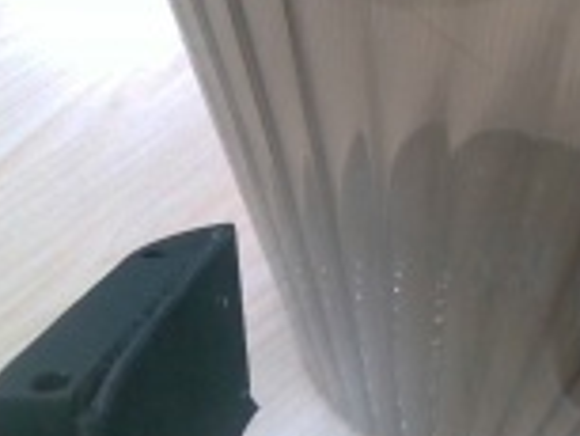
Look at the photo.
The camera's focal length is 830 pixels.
Depth comparison between the point at x=138, y=199 and the point at x=286, y=108: which is farther?
(A) the point at x=286, y=108
(B) the point at x=138, y=199

(B) the point at x=138, y=199

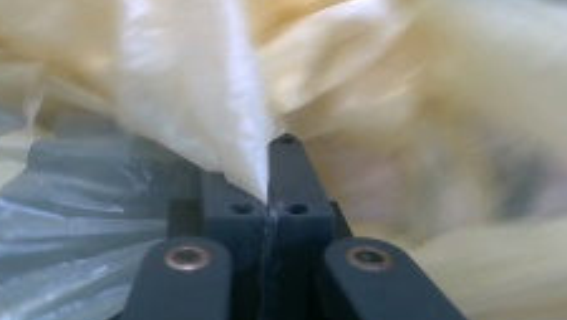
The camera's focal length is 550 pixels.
Depth comparison between the point at x=212, y=137 and the point at x=223, y=265: which is farther?
(A) the point at x=212, y=137
(B) the point at x=223, y=265

(A) the point at x=212, y=137

